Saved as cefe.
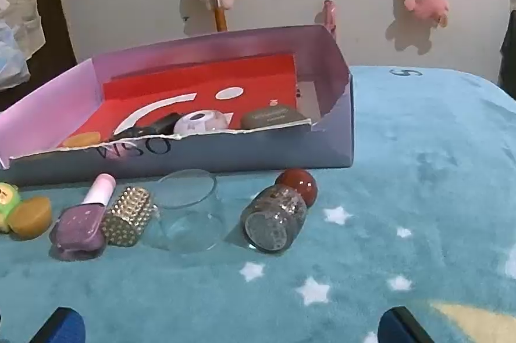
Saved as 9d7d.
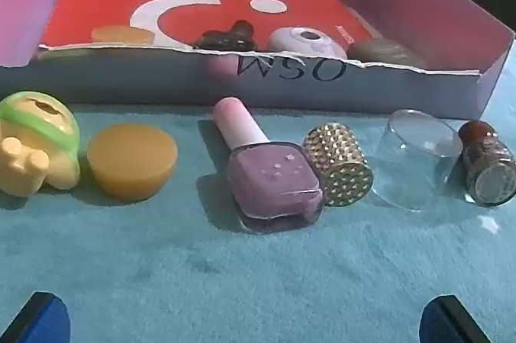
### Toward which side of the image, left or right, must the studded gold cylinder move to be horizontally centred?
left

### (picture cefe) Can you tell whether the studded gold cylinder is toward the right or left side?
left

